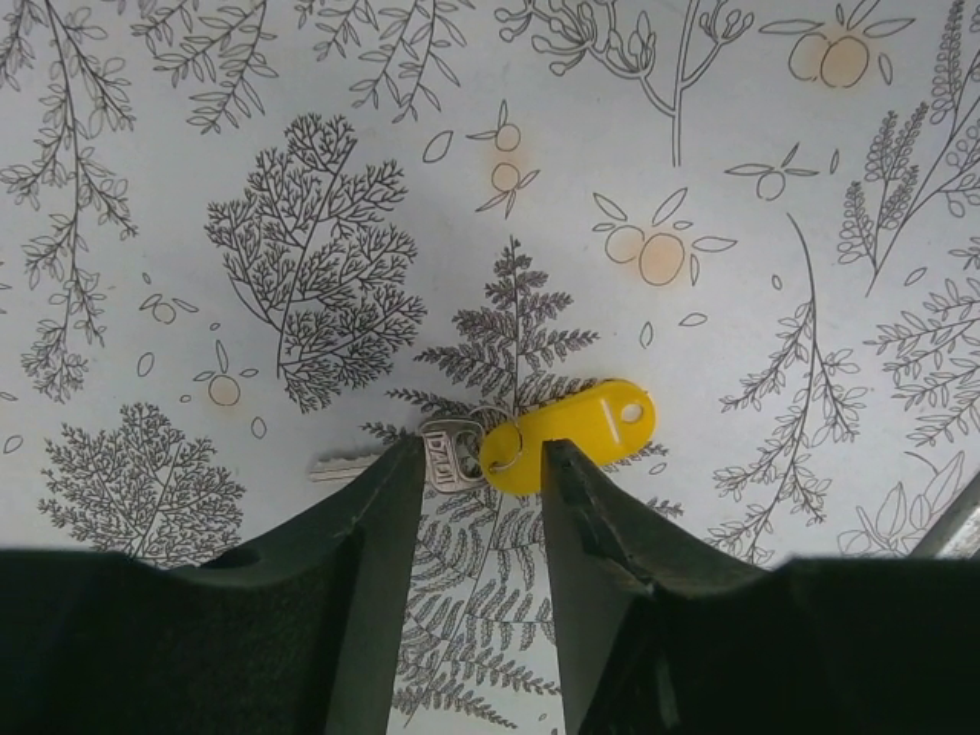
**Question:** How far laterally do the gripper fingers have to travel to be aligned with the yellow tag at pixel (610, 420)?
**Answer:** Roughly 3.5 centimeters to the right.

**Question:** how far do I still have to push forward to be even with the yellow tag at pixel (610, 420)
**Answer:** 1.0 centimeters forward.

